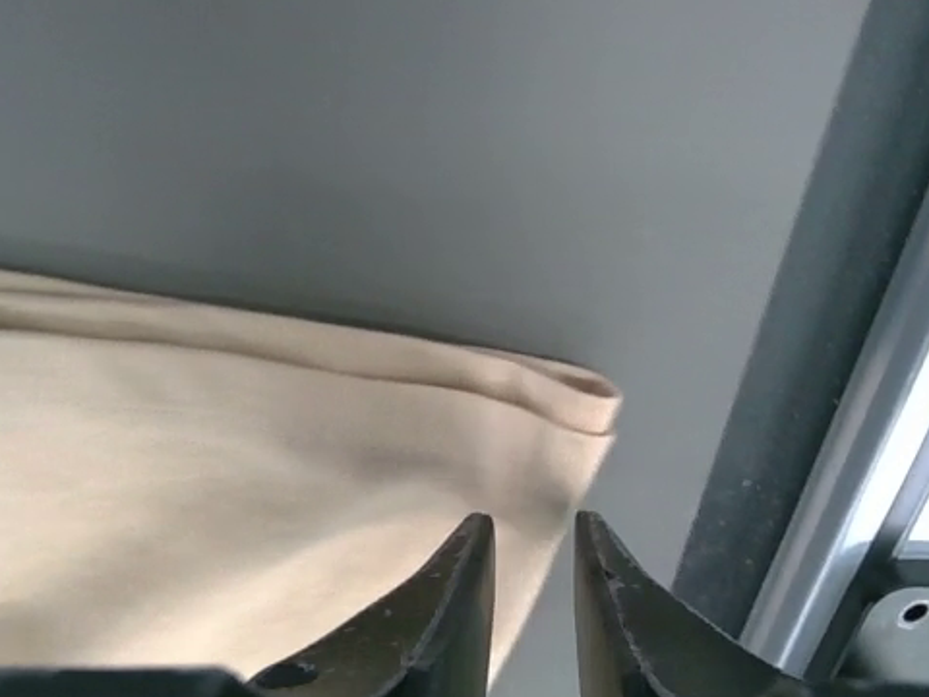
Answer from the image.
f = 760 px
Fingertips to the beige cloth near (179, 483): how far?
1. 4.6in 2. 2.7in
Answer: 2
